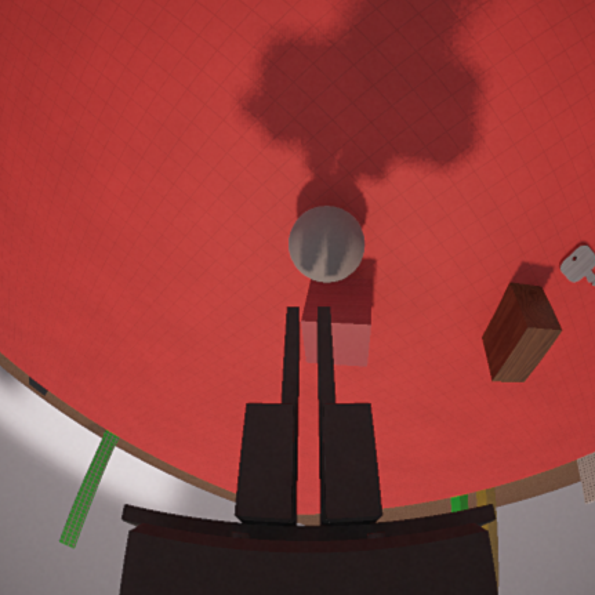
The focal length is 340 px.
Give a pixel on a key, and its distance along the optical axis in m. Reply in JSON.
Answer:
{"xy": [580, 264], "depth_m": 0.164}

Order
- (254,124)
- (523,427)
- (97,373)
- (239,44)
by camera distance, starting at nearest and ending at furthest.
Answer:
(239,44)
(254,124)
(523,427)
(97,373)

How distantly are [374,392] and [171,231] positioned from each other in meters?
0.22

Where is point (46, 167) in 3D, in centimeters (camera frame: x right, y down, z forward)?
(-18.7, -9.3, 18.9)

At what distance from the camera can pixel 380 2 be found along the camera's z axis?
103 mm

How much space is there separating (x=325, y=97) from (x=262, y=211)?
0.07 metres

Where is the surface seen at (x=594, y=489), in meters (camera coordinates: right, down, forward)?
(1.827, 1.232, 1.281)

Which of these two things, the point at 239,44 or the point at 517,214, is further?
the point at 517,214

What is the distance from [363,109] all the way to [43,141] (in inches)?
8.50

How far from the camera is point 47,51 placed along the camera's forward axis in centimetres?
12.9

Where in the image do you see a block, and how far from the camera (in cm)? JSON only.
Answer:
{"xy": [519, 333], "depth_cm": 16.9}

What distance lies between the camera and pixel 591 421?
29.6cm

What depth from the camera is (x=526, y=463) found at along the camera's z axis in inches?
15.37

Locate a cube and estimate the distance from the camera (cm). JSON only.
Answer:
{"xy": [345, 319], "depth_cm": 18.6}

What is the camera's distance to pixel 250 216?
0.19 m

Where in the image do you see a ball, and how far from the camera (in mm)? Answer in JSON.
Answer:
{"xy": [326, 243], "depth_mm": 154}

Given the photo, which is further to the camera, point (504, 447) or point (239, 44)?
point (504, 447)

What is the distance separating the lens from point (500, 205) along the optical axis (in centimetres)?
15.7

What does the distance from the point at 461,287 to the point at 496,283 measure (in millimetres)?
24

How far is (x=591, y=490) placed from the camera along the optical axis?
1291mm

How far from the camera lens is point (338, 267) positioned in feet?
0.52
